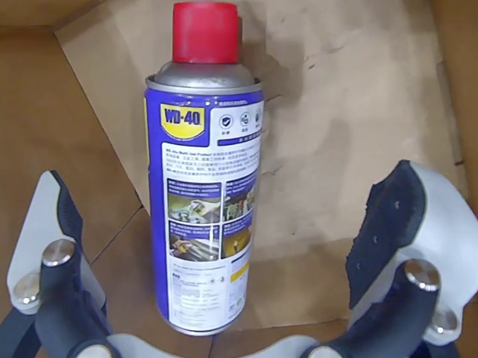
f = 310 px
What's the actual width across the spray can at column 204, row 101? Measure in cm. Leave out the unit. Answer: 5.9
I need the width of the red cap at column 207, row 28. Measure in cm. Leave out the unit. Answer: 3.2
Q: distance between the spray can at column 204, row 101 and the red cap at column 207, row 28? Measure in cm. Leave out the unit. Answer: 3.5
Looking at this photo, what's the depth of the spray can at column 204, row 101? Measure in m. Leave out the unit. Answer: 0.142
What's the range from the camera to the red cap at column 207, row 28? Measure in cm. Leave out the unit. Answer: 14.4
